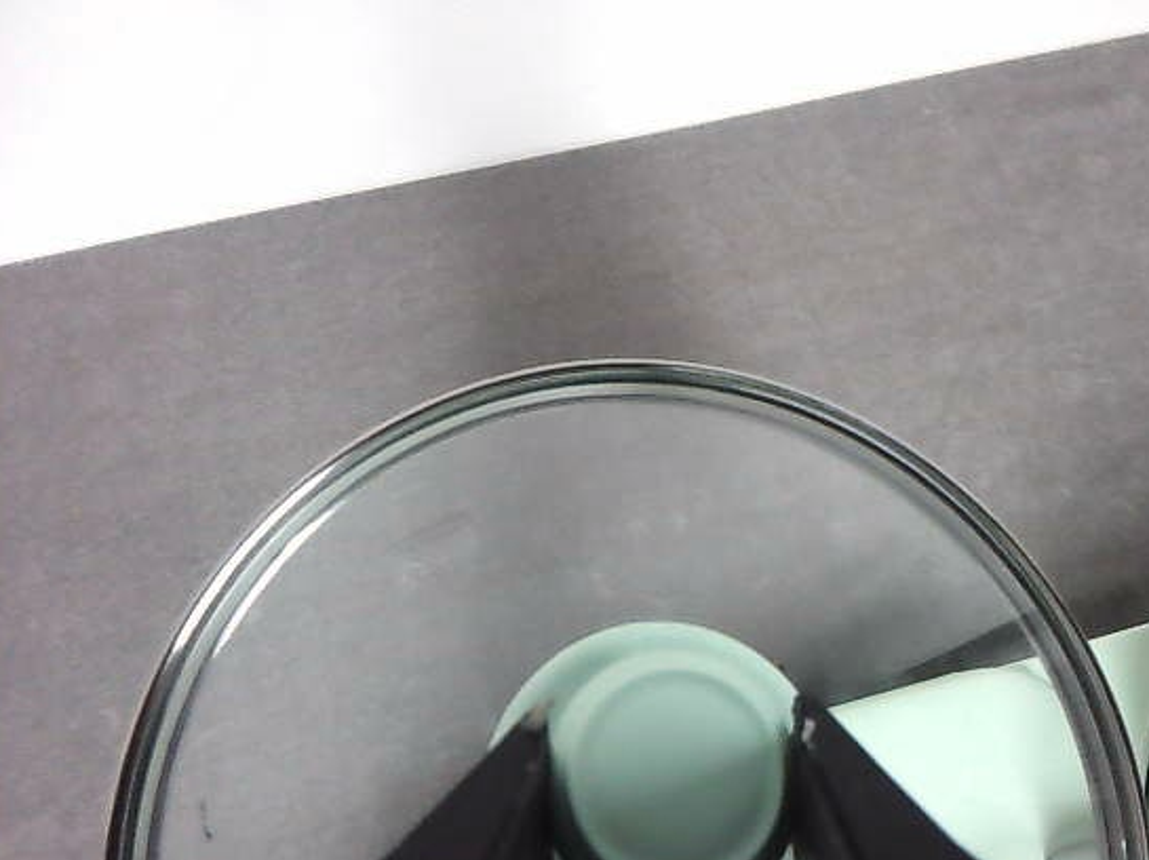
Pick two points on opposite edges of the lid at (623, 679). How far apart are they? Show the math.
True size ≈ 15.0 cm
Edges: (146, 700), (1092, 660)
Size in pixels = √((1092 - 146)² + (700 - 660)²) = 947 px
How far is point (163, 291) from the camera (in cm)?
45.6
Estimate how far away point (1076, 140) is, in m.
0.508
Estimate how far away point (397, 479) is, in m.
0.159
